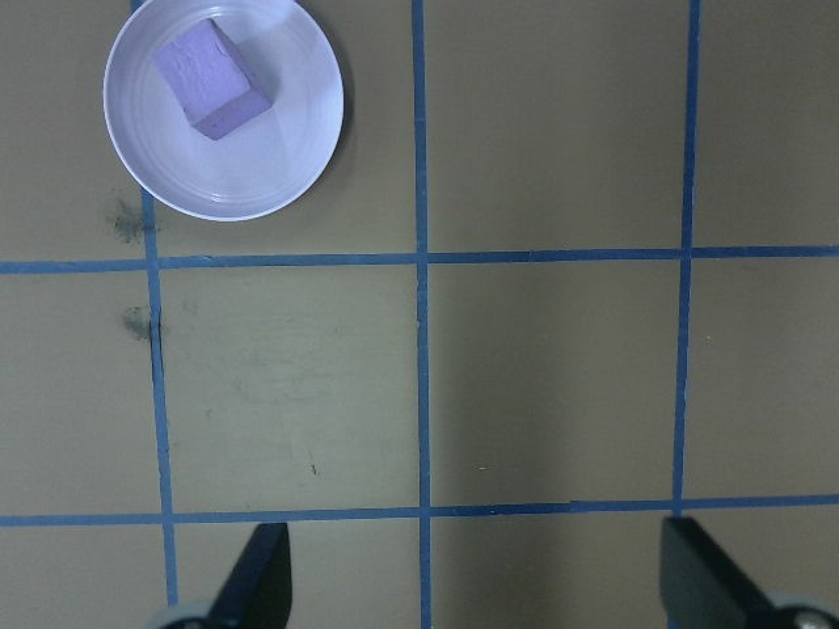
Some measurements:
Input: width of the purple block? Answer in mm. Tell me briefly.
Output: The span of the purple block from edge to edge is 59 mm.
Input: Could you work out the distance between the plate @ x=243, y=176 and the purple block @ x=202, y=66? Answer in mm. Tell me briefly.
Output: Taking depth into account, the plate @ x=243, y=176 and the purple block @ x=202, y=66 are 98 mm apart.
